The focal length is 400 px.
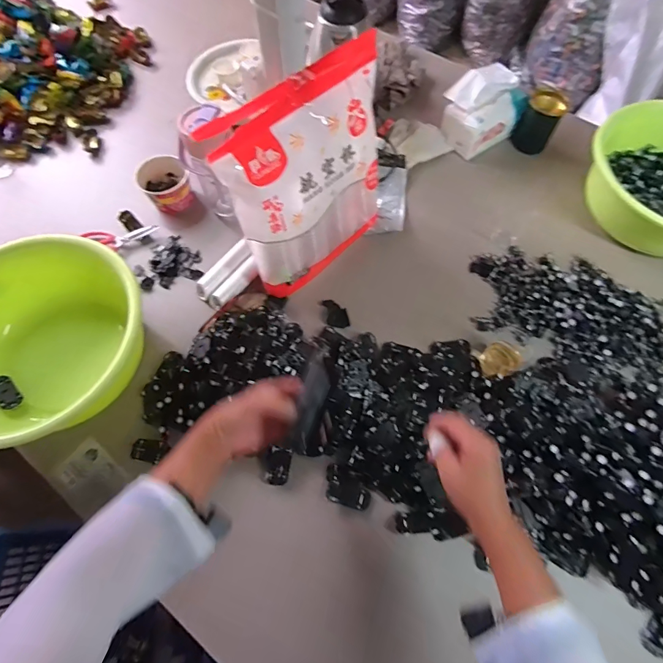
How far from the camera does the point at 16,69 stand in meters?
0.852

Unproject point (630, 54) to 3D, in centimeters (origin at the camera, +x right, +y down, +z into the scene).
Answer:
(121.0, -112.1, 160.6)

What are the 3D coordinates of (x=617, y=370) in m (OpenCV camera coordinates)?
(0.479, 0.065, 0.663)

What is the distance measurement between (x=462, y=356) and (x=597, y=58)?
6.548ft

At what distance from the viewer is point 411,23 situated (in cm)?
205.9

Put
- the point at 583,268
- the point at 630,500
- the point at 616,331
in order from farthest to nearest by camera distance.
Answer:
1. the point at 583,268
2. the point at 616,331
3. the point at 630,500

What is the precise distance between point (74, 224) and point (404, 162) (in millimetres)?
741

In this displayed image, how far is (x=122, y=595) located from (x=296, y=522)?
0.259 meters

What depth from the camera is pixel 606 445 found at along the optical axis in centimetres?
55.4

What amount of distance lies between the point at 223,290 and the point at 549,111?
0.739 meters

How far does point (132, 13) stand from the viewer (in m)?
1.071

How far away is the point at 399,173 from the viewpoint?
82.2 cm

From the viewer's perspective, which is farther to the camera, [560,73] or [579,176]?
[560,73]

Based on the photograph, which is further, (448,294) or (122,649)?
(122,649)

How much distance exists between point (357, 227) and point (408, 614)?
1.979 feet

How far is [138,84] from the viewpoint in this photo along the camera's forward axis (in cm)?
94.3

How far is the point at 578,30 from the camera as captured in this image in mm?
1790

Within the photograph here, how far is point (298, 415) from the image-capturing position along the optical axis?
48.6 cm

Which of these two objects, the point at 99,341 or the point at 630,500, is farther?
the point at 99,341

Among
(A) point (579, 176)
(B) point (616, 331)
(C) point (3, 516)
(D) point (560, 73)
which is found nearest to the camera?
(B) point (616, 331)

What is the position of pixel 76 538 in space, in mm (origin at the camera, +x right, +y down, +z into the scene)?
(-232, 189, 362)

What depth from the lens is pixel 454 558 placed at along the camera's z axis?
1.692 ft

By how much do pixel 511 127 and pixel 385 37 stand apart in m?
0.392
